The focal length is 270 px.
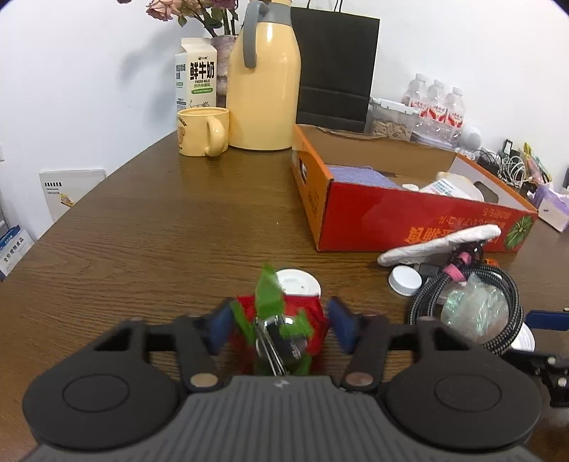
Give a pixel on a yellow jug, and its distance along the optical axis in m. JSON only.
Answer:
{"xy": [263, 82], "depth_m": 0.408}

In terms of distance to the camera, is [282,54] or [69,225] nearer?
[69,225]

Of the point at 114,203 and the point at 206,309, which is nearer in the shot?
the point at 206,309

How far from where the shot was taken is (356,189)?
0.669 feet

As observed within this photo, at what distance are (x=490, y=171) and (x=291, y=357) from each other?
86.3 centimetres

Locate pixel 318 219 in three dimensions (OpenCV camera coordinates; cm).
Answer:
(3.2, -1.7, 23.8)

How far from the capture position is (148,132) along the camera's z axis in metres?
0.71

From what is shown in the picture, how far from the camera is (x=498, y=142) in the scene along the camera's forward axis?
644 mm

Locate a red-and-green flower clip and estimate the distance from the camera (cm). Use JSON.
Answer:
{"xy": [281, 331], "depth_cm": 12.3}

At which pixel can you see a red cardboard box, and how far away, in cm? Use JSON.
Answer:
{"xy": [409, 217], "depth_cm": 22.4}

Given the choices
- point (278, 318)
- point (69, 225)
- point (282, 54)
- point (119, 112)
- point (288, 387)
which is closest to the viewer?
point (288, 387)

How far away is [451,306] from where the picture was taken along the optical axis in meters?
0.16

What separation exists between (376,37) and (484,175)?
0.38 metres

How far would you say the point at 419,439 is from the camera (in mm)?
37

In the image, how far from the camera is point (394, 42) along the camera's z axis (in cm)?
52.7

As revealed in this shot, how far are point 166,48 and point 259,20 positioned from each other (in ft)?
1.26

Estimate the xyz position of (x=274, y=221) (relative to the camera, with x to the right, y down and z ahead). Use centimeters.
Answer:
(-0.9, -1.7, 28.3)

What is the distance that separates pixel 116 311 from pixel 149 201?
0.17 m

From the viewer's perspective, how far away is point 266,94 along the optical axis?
42.2 cm

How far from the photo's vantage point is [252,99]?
1.396 feet

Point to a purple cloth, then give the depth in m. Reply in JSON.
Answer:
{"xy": [359, 176], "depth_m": 0.331}
